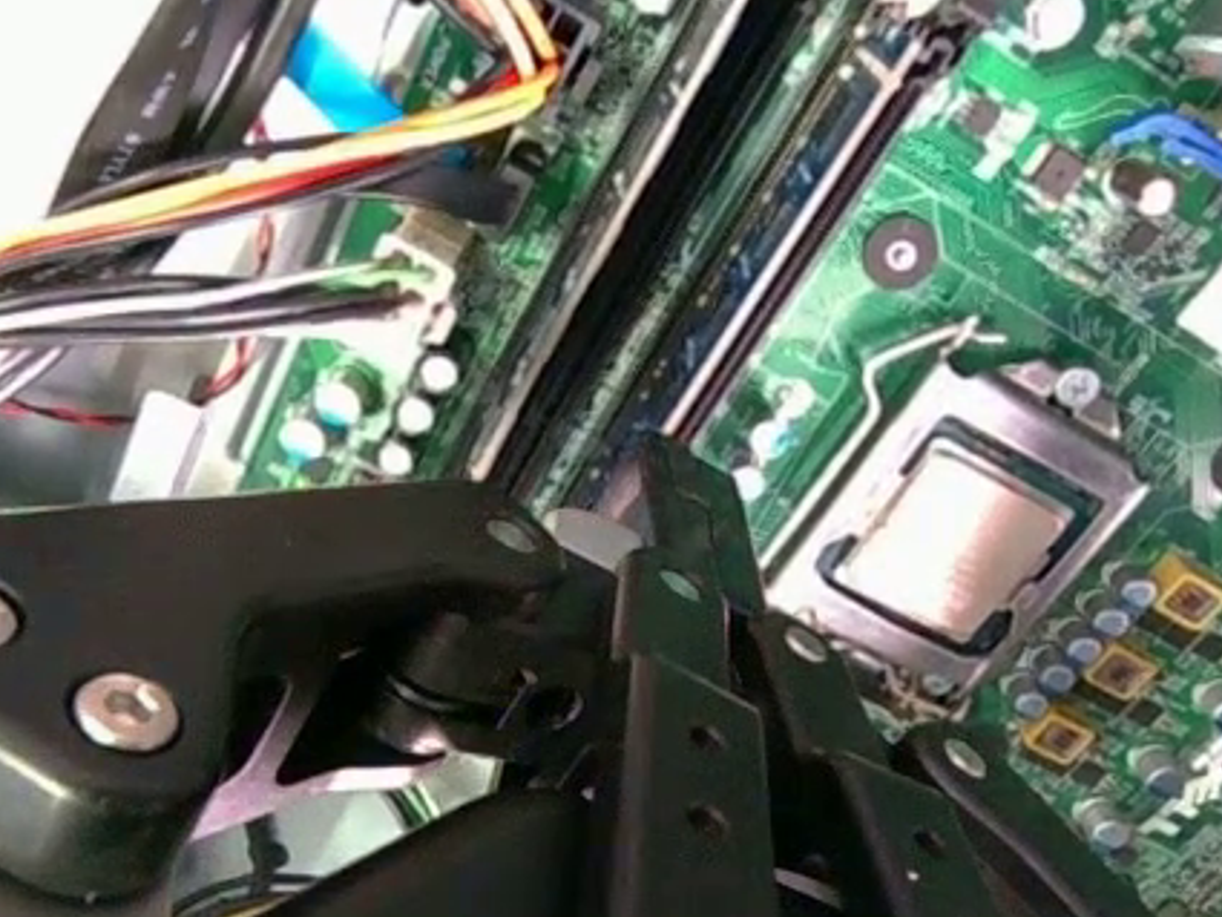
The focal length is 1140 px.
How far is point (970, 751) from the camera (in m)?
0.13
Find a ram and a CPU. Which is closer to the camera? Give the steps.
Ram: pixel (780, 191), depth ≈ 17.6 cm
CPU: pixel (964, 518), depth ≈ 20.0 cm
Comparison: 17.6 < 20.0
Closer to the camera: ram
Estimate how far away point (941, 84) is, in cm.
17.0
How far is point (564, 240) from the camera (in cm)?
18.0
